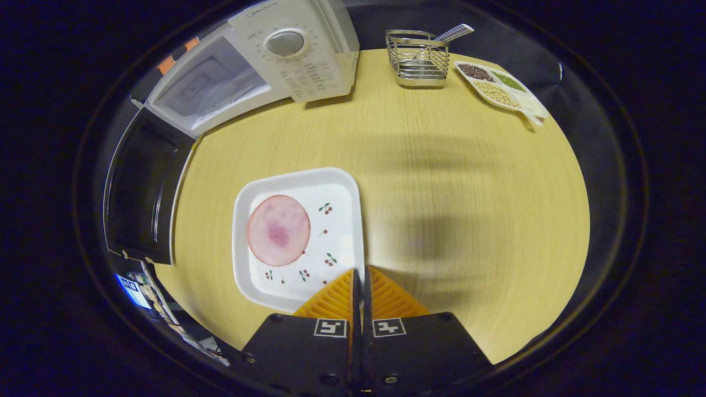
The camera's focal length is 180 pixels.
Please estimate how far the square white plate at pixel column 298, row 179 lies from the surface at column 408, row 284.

15.4 centimetres

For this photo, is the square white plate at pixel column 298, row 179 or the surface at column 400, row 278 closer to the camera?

the surface at column 400, row 278

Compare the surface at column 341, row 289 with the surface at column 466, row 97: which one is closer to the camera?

the surface at column 341, row 289

